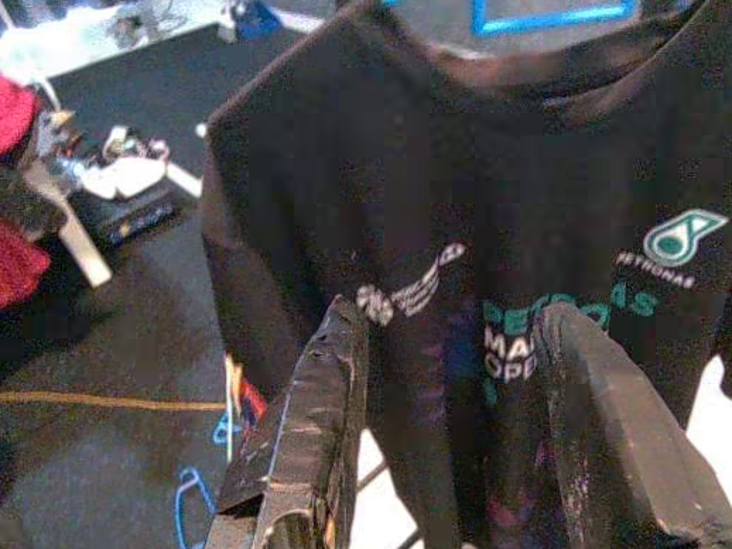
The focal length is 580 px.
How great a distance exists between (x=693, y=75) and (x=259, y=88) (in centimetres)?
20.1

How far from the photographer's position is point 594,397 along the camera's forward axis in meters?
0.077

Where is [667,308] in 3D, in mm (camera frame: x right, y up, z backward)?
(194, -22, -359)

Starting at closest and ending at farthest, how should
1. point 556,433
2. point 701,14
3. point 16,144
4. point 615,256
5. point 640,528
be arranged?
1. point 640,528
2. point 556,433
3. point 701,14
4. point 615,256
5. point 16,144

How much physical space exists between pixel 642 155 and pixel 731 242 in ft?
0.262

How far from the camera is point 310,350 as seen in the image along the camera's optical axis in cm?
8.9

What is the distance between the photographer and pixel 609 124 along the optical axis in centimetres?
27.3

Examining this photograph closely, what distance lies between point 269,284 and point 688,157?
0.228 metres

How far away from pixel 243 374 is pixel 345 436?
10.05 inches

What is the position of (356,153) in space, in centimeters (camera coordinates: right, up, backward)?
(-0.4, 5.9, -27.8)

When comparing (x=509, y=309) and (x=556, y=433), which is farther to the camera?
(x=509, y=309)

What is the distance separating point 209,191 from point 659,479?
252 millimetres

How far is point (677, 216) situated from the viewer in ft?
1.031

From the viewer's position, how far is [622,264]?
1.158 feet

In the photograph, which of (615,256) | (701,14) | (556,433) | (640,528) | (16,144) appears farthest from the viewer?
(16,144)

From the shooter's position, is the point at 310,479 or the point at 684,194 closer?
the point at 310,479

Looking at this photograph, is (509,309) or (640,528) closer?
(640,528)

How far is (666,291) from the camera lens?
35.1cm

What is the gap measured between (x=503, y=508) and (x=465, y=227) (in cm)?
29.9

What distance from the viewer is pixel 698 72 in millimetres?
259

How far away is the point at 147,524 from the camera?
877mm

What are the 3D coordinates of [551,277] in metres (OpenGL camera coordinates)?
(0.113, -0.002, -0.344)

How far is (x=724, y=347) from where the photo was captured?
405mm
